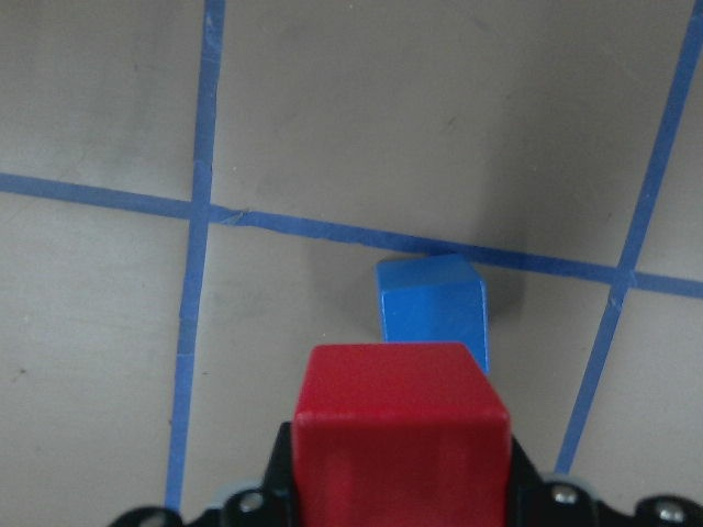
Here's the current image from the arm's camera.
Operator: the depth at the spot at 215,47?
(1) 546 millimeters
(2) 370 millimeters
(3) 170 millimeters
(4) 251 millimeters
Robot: 4
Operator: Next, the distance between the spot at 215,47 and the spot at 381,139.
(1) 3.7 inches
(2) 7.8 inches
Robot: 1
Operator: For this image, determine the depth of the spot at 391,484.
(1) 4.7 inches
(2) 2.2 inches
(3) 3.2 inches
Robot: 1
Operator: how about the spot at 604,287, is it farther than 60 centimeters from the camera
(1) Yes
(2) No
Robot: 2
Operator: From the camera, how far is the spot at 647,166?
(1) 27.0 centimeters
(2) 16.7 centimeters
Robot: 1
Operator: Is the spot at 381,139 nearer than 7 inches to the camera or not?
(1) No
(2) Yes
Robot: 1
